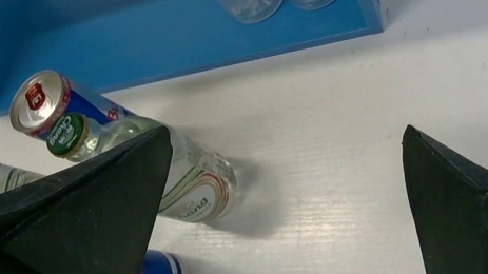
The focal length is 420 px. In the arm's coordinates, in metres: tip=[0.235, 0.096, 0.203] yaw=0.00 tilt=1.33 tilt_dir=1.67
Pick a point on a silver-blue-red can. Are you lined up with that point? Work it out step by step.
Silver-blue-red can: pixel (49, 95)
Spot straight below the gripper: (387, 215)
Gap right in the image ≈ -0.224 m
Gap up in the image ≈ 0.079 m
Image right, in the arm's axes = (cos(yaw), sin(yaw)) = (cos(0.00), sin(0.00)) = (1.000, 0.000)
Image up, in the arm's axes = (-sin(yaw), cos(yaw)) = (0.000, 1.000)
Move = gap right * image right + gap up * image up = -0.224 * (1.000, 0.000) + 0.079 * (0.000, 1.000) = (-0.224, 0.079) m
Goal = tip + move = (0.235, 0.096) + (-0.224, 0.079) = (0.011, 0.175) m
Length of the move = sqrt((-0.224)^2 + 0.079^2) = 0.238 m
Lined up (within 0.02 m)? 0.238 >= 0.02, so no
